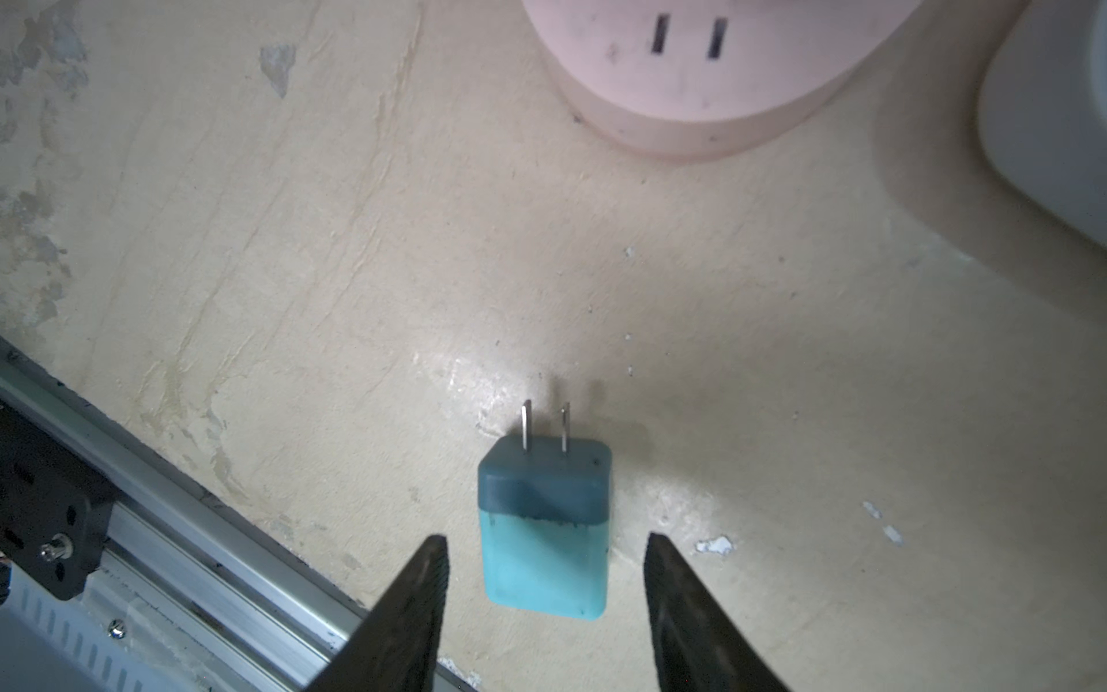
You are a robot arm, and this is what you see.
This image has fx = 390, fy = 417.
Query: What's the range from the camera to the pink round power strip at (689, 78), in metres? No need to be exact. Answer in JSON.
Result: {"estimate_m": 0.09}
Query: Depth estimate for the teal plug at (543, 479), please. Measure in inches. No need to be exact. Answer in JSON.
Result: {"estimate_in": 5}
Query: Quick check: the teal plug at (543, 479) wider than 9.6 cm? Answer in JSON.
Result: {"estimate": false}
